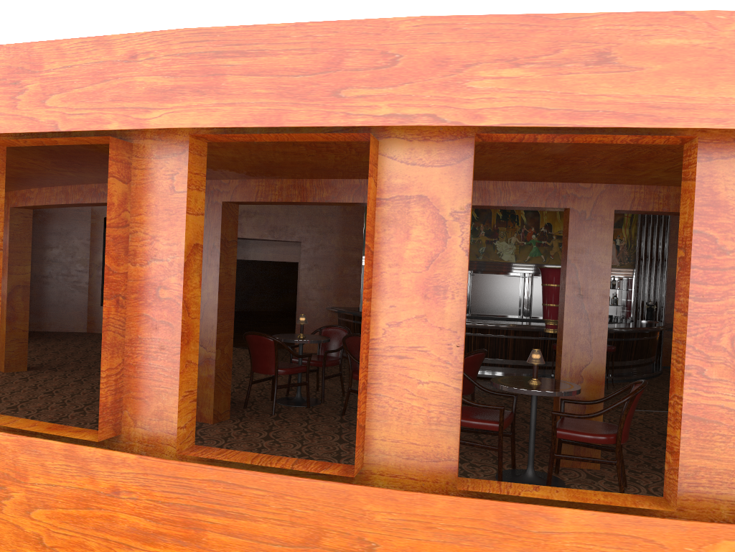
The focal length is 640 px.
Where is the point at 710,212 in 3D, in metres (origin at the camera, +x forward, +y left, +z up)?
(2.57, -1.38, 0.29)

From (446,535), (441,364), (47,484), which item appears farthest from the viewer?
(47,484)

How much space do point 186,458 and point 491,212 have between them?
40.3 feet

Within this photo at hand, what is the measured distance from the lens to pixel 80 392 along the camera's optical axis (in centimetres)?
700

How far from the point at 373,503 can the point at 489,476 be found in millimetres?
2367

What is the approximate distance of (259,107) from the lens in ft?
8.85

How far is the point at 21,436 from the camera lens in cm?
309

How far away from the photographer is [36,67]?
3.04 meters

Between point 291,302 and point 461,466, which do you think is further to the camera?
point 291,302

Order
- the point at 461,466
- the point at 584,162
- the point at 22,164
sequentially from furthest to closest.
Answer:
the point at 22,164 → the point at 461,466 → the point at 584,162

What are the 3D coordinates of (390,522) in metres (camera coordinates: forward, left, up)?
(2.58, -0.09, -0.96)

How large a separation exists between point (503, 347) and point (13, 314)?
788 cm

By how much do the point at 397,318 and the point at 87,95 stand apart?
1766 millimetres

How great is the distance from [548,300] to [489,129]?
491 centimetres

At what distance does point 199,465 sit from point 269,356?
3.61 m

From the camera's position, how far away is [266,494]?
2708 mm

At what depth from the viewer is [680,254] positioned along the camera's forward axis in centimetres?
255

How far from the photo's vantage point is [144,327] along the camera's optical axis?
3113 millimetres

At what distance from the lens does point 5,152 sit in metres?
3.41

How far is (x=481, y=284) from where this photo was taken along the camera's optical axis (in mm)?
14735

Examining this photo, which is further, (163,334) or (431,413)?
(163,334)

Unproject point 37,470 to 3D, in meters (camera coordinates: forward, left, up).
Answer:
(3.06, 1.58, -0.89)

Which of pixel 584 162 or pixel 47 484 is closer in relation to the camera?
pixel 47 484
